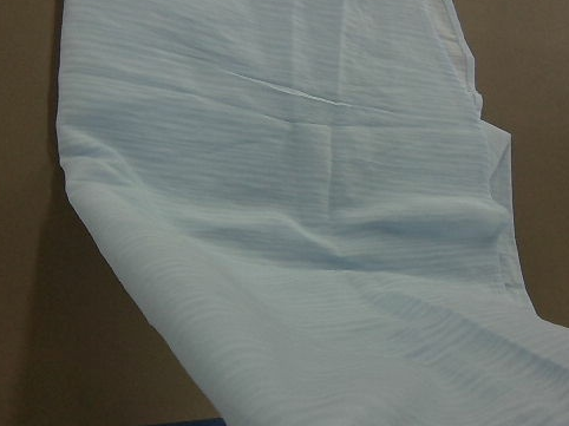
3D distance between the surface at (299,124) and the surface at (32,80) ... 0.190 m.
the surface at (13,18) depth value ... 0.357 m.
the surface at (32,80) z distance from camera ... 0.357 m.
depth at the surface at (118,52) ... 0.378 m.
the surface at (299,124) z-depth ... 0.422 m.
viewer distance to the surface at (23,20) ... 0.359 m.
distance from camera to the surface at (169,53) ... 0.392 m.
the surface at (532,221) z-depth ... 0.504 m.
